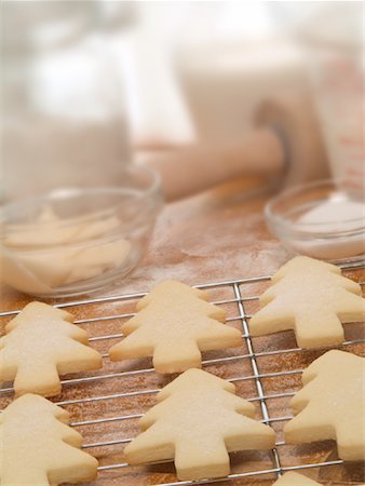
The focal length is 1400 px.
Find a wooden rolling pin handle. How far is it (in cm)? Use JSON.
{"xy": [217, 163], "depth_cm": 113.0}
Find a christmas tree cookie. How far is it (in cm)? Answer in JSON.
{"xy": [198, 427], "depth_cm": 76.9}
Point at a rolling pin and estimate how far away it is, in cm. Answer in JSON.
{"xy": [251, 156], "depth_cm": 113.5}
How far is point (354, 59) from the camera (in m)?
1.029
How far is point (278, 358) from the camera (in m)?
0.832
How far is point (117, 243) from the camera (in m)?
0.959
